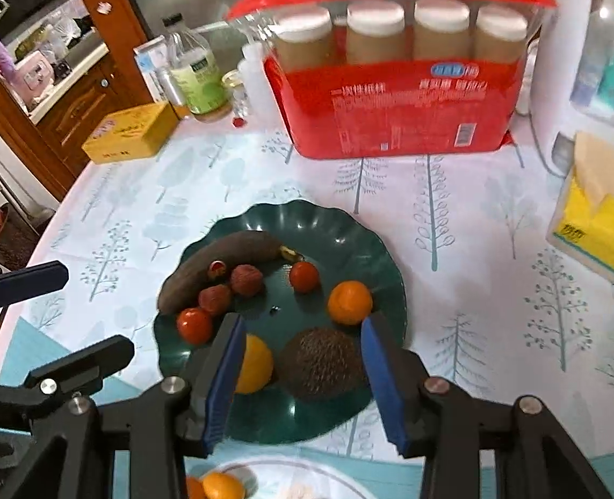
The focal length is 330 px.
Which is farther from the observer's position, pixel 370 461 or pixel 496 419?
pixel 370 461

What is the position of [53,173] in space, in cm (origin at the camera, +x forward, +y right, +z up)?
(99.4, -101.0, 29.0)

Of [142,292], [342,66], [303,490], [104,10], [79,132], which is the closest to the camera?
[303,490]

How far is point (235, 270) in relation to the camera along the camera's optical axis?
0.31 m

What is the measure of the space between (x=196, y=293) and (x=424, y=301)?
220mm

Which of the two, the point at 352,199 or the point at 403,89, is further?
the point at 352,199

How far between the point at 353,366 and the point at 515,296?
0.18 m

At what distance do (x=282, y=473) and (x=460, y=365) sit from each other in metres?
0.18

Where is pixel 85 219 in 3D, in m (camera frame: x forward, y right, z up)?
(0.456, -0.370, 0.046)

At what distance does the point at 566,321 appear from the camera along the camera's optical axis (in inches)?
9.59

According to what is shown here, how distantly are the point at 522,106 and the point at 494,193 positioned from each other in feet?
0.64

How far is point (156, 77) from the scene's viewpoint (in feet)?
1.69

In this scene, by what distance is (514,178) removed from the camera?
1.119 feet

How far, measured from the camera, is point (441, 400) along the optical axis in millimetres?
72

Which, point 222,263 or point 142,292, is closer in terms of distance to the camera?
point 222,263

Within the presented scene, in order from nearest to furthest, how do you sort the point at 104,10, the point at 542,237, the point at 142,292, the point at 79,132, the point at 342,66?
the point at 342,66 < the point at 542,237 < the point at 142,292 < the point at 104,10 < the point at 79,132

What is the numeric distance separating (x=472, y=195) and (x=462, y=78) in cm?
13.5

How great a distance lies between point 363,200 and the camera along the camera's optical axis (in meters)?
0.37

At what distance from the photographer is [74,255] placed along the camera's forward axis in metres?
0.42

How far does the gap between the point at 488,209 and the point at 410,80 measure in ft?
0.54

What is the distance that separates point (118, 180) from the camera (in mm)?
490

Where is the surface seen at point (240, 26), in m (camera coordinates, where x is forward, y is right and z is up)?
(0.260, -0.064, 0.215)

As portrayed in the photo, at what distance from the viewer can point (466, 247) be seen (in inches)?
12.24
